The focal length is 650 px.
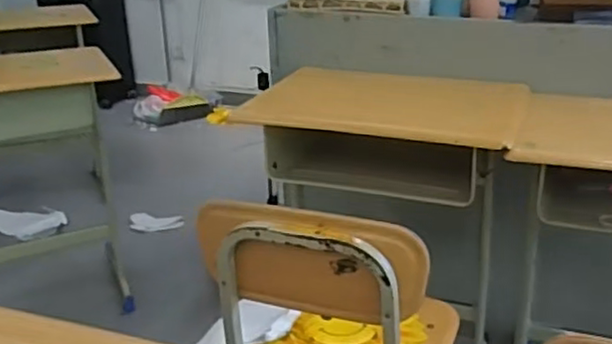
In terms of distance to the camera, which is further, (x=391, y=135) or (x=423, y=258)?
(x=391, y=135)

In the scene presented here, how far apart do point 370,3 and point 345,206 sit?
53.5cm

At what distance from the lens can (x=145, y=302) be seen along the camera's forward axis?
206.8cm

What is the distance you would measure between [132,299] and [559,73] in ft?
4.699

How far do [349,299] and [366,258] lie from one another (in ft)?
0.310

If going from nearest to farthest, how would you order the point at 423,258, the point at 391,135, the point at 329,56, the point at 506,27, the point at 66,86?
the point at 423,258 → the point at 391,135 → the point at 506,27 → the point at 329,56 → the point at 66,86

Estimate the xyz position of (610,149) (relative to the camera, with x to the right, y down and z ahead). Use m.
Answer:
(0.573, -0.042, 1.162)

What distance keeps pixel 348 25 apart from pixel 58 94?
33.40 inches

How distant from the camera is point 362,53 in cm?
164.2

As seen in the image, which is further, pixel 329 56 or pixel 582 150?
pixel 329 56

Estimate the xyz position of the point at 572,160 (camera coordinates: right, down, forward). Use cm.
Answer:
(49.3, -2.2, 115.0)

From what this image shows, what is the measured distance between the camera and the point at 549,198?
140.3cm

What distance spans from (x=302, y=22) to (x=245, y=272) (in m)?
0.912

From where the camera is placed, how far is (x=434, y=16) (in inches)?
61.29

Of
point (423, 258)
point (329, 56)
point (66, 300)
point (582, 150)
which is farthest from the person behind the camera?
point (66, 300)

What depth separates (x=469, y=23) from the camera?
150.4 cm

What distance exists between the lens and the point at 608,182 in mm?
1298

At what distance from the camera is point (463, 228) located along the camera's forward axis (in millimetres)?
1712

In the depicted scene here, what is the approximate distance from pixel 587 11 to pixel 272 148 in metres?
0.930

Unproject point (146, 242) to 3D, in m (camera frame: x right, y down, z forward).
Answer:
(-0.589, 0.261, 2.520)

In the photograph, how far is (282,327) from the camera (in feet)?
3.866

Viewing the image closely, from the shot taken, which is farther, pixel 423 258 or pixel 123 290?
pixel 123 290

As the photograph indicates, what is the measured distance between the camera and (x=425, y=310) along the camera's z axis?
124.4 centimetres
